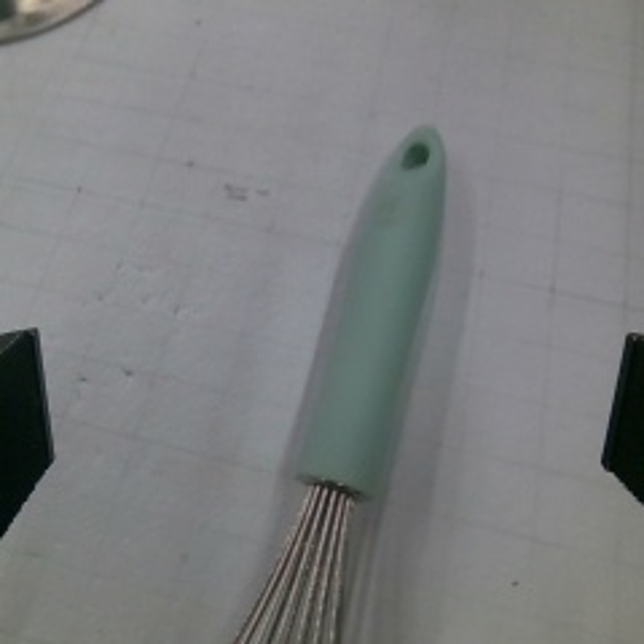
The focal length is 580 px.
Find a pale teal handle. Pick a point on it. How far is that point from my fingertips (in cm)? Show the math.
Where the fingertips would meet: pixel (318, 360), depth ≈ 11.4 cm
Pale teal handle: pixel (366, 371), depth ≈ 16.0 cm
Forward = object depth - fingertip depth = 16.0 - 11.4 = 4.6 cm
Right of the fingertips ≈ 1.7 cm
Down from the fingertips ≈ 0.6 cm
Distance = sqrt(forward^2 + right^2 + down^2) = sqrt(4.6^2 + 1.7^2 + 0.6^2) = 4.9 cm
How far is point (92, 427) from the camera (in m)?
0.179
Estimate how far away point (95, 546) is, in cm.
16.7
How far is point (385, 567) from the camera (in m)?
0.164
